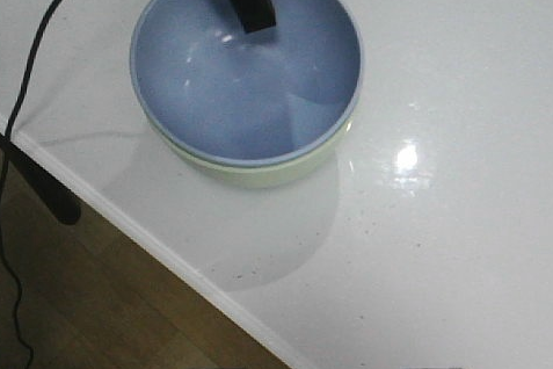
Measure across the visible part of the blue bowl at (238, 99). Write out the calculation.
True size ≈ 13.0 cm
Edge pixels: (132, 81), (359, 81)
Apparent size = 359 - 132 = 227 px
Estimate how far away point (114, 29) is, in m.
0.438
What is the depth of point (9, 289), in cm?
118.5
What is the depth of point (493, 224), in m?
0.374
